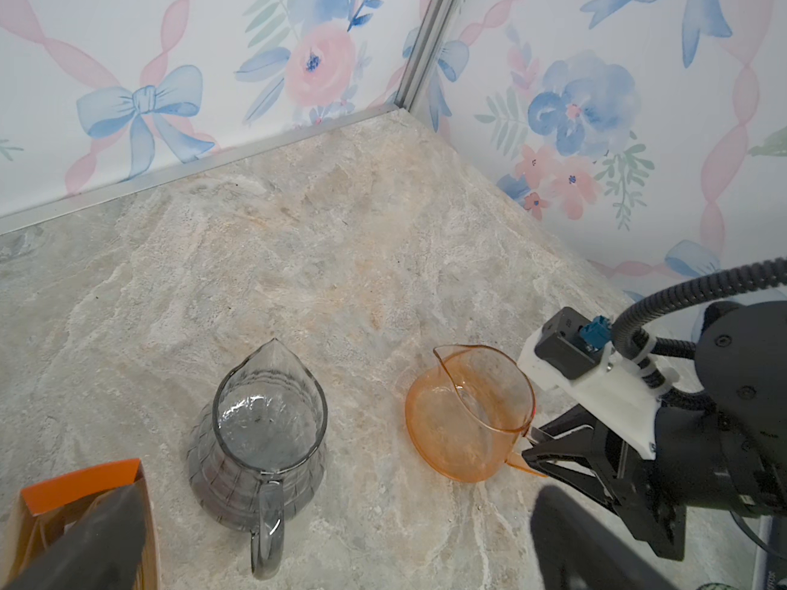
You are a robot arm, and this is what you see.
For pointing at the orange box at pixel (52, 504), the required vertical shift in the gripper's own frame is down.
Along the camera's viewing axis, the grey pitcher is 11 inches out.
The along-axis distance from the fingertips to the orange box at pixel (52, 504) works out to 3 inches.
